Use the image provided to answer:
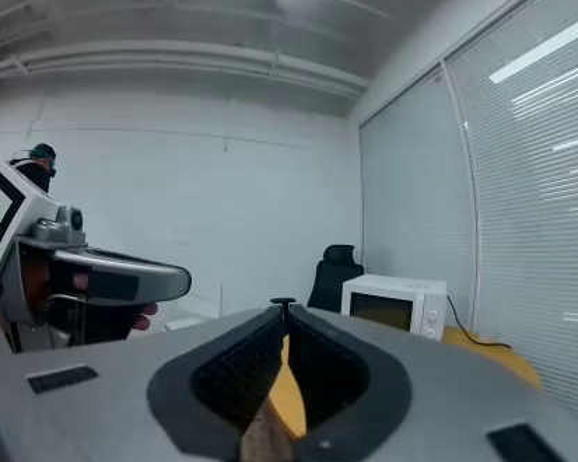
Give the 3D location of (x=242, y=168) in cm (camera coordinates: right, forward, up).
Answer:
(-44.8, 194.3, 59.4)

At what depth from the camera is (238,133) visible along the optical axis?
1934mm

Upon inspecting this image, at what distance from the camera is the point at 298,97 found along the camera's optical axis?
209.3cm

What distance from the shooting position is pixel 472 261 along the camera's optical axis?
0.927 m

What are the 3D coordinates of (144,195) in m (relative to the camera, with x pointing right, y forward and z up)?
(-1.346, 1.727, 0.302)

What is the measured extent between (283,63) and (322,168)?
3.578 feet

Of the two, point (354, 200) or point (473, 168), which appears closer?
point (473, 168)

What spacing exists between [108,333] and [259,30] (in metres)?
2.575

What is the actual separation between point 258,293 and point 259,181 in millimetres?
1056

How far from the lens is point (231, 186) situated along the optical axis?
1.916 meters

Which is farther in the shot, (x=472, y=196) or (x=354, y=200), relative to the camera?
(x=354, y=200)

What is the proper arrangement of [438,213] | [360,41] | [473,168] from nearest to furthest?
[473,168] < [438,213] < [360,41]

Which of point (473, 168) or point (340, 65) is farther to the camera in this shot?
point (340, 65)

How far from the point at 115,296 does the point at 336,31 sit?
8.709ft

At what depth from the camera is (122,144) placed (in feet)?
5.427

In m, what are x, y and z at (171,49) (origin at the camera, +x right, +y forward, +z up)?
(-1.021, 1.269, 1.514)

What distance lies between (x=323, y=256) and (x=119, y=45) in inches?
108.52

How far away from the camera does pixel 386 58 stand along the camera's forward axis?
142.3 cm

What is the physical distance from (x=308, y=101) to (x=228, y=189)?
4.464ft

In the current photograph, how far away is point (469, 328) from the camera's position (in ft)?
2.946

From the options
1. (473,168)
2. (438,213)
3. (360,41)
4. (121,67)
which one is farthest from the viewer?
(360,41)

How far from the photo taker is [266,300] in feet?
6.427

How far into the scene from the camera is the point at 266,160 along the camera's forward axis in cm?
199.7
